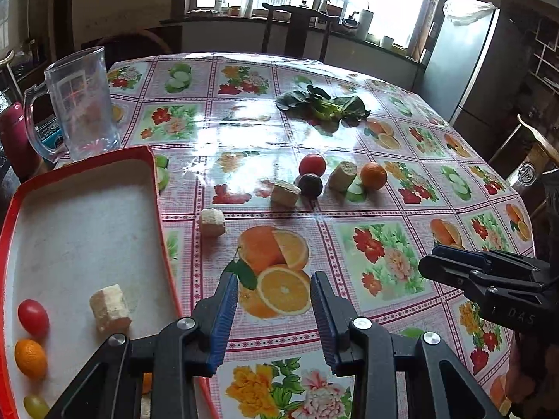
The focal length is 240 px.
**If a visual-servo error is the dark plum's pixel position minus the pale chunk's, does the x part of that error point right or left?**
Right.

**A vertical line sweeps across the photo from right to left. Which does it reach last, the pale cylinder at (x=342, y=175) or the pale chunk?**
The pale chunk.

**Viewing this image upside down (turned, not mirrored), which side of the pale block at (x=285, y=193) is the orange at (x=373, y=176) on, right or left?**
Left.

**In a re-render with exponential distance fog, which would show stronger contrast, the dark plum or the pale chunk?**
The pale chunk.

